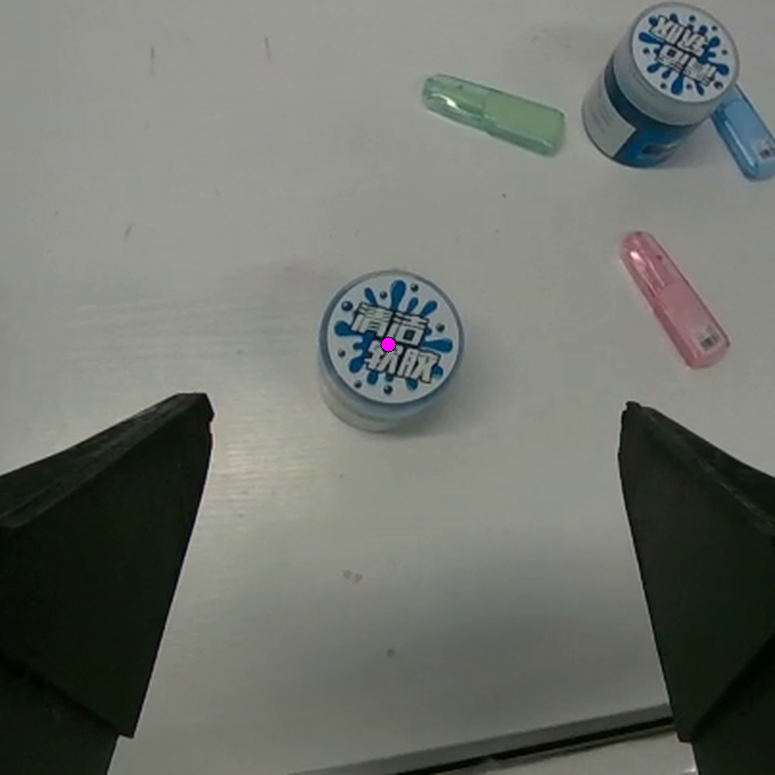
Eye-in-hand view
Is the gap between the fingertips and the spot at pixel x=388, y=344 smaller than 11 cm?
No
